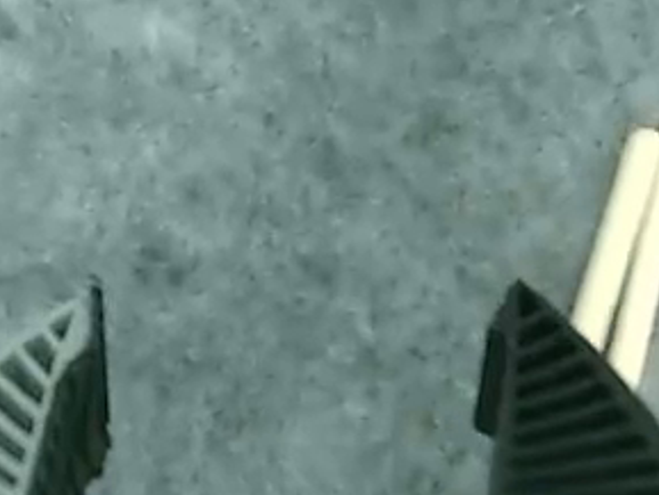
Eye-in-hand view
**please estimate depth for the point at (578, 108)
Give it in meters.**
That's 0.17 meters.

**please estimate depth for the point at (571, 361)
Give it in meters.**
That's 0.11 meters.

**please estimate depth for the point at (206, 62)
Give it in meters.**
That's 0.14 meters.

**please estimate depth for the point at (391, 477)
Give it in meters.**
That's 0.16 meters.

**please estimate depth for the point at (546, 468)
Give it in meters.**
That's 0.10 meters.

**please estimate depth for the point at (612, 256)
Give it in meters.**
That's 0.17 meters.

